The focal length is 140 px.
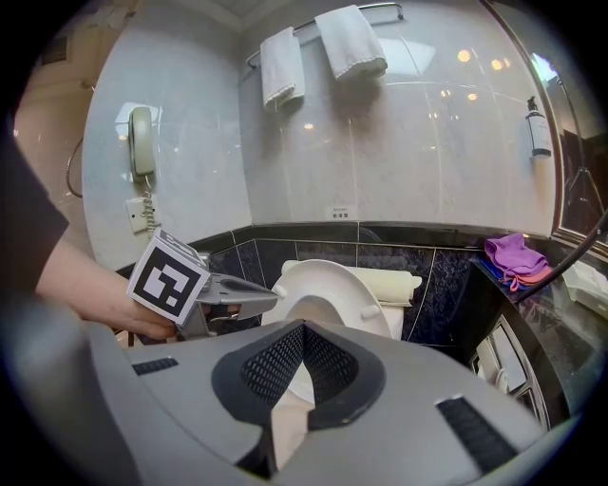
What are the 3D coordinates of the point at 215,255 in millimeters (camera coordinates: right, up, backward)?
(-333, -24, -485)

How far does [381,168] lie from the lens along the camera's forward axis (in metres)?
0.33

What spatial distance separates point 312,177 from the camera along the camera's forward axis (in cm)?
42.6

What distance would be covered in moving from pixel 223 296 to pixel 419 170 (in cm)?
48.6

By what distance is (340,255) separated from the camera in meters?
0.47

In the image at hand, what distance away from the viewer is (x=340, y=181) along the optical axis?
391mm

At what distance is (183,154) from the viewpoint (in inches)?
13.08

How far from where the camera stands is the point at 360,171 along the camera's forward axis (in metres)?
0.35

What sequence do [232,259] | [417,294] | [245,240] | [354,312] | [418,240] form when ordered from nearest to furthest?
[354,312], [418,240], [417,294], [232,259], [245,240]

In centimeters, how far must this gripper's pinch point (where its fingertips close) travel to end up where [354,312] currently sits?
19.6

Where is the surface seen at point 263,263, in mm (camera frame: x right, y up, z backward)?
(-198, -69, -681)

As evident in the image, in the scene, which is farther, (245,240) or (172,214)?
(245,240)

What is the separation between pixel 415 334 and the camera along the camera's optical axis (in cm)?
41.5

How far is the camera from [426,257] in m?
0.34

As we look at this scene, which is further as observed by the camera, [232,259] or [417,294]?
[232,259]

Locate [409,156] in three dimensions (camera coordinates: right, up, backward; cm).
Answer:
(27.0, 23.9, -27.9)

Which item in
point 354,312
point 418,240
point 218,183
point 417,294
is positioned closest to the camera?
point 354,312

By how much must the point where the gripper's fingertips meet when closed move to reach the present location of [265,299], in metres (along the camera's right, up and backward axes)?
(-0.050, -0.020, -0.092)

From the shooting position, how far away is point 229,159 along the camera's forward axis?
1.591 ft

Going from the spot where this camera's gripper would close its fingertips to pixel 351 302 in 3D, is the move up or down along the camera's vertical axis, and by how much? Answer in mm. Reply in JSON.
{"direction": "down", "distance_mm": 54}

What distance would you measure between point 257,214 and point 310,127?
1.271ft

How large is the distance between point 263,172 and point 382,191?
1.403 feet

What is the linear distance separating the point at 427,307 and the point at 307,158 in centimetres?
63.0

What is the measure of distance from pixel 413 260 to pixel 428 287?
0.11m

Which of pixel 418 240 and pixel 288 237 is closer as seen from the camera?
pixel 418 240

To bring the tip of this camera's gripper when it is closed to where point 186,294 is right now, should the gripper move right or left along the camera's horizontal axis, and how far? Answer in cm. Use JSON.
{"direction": "left", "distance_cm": 10.7}

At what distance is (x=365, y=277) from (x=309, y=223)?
0.824 feet
